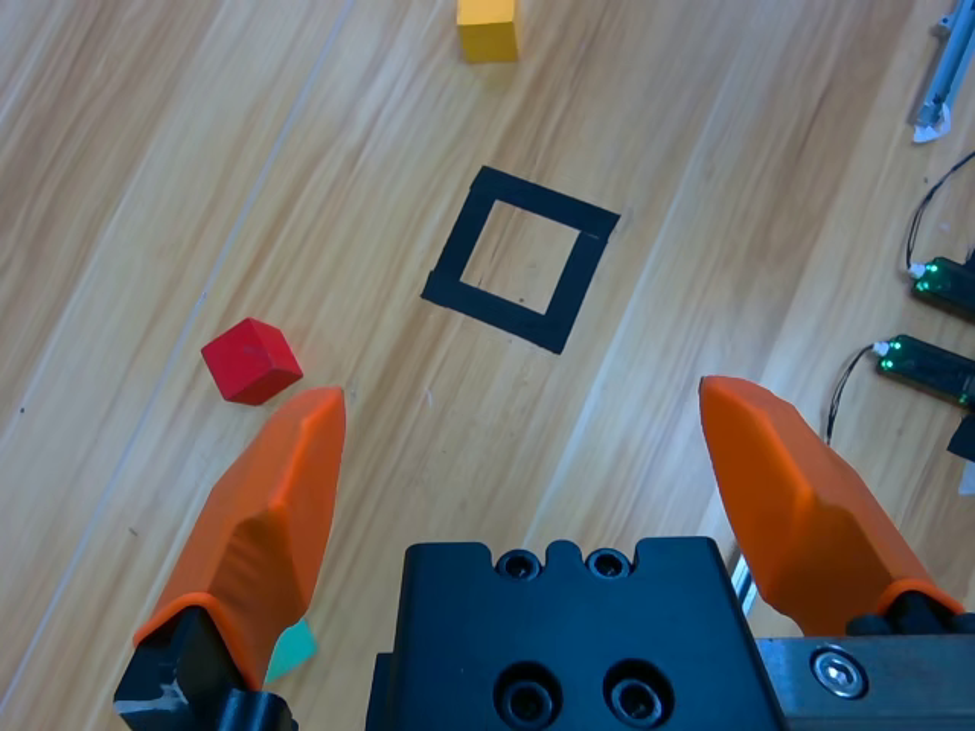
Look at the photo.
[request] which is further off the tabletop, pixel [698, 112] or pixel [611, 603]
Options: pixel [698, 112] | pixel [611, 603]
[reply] pixel [611, 603]
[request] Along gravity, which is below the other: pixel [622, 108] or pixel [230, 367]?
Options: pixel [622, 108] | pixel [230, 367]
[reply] pixel [622, 108]
